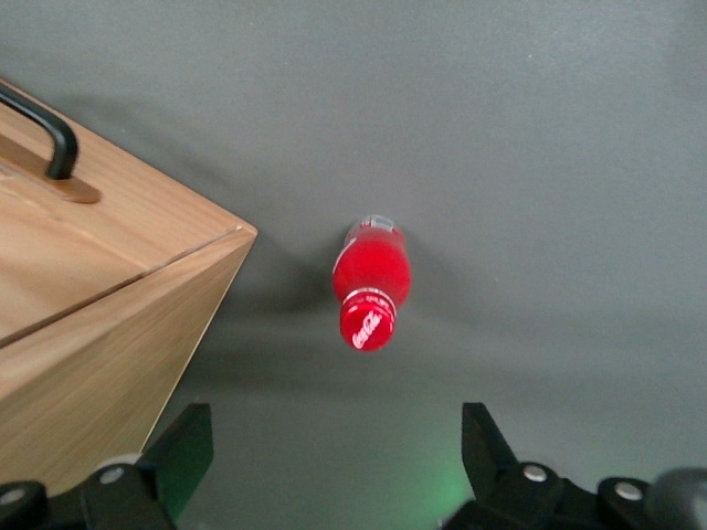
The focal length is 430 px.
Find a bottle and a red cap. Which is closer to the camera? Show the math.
Bottle: pixel (371, 275), depth ≈ 24.4 cm
Red cap: pixel (367, 308), depth ≈ 20.3 cm
Depths: 20.3 < 24.4
Closer: red cap
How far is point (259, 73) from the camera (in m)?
0.346
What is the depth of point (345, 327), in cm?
20.5
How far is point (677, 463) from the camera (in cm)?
44.0
